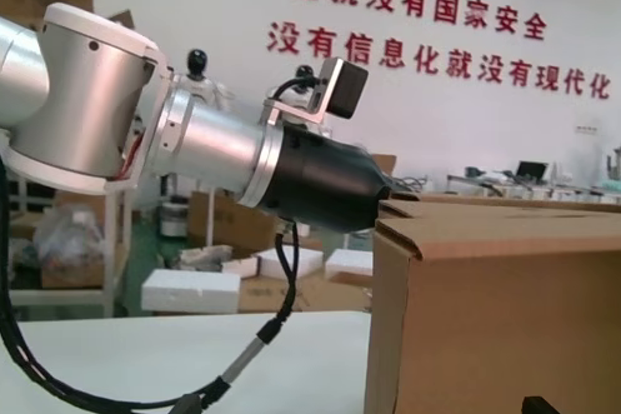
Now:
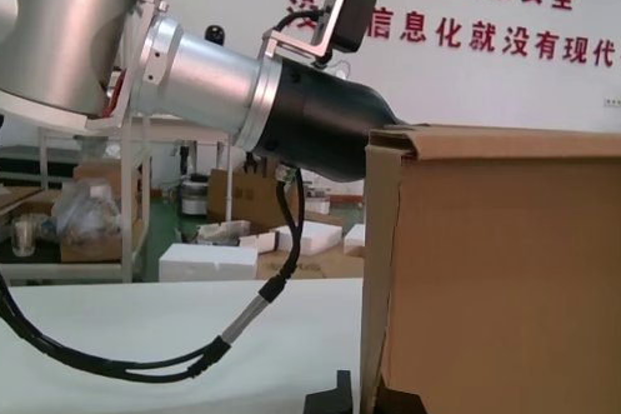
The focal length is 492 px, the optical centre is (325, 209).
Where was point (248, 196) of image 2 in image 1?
[228, 219]
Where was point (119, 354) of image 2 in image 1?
[119, 393]
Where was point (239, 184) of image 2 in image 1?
[219, 207]
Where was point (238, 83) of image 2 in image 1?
[243, 148]
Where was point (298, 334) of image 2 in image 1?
[287, 368]
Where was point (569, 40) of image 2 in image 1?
[541, 69]
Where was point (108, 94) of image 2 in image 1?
[123, 157]
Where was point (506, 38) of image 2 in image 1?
[481, 65]
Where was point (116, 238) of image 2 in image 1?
[99, 264]
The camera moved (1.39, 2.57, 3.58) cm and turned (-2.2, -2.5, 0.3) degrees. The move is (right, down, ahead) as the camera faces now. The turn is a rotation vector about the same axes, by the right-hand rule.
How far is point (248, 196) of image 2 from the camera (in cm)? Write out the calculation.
In image 1: (228, 219)
Lens distortion: small
With the camera's turn undone = (228, 219) rotated by (2.2, 2.5, -0.3) degrees = (250, 201)
Disparity in y = 201 - 196 = 5 px, too small to triangulate
Depth by eye ≈ 286.5 cm
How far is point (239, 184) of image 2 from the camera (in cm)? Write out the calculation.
In image 1: (219, 207)
Lens distortion: small
With the camera's turn undone = (219, 207) rotated by (2.2, 2.5, -0.3) degrees = (241, 189)
Disparity in y = 189 - 184 = 5 px, too small to triangulate
Depth by eye ≈ 289.0 cm
